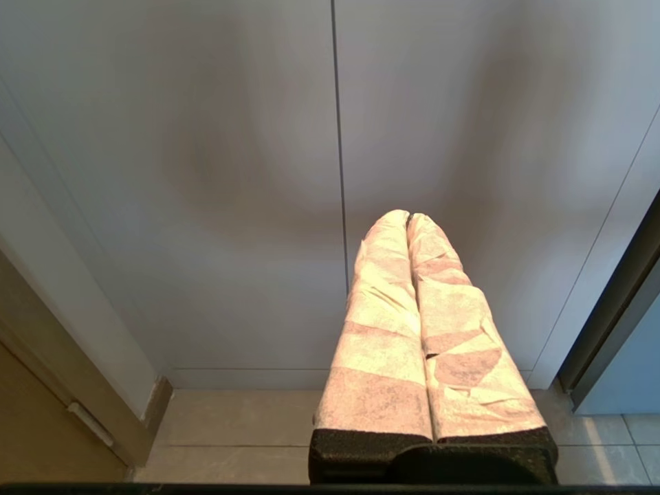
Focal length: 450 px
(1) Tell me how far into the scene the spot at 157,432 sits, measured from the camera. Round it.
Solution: About 123 cm.
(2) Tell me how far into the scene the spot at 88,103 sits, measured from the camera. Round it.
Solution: About 67 cm.
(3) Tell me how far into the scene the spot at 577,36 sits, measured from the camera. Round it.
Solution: About 55 cm.
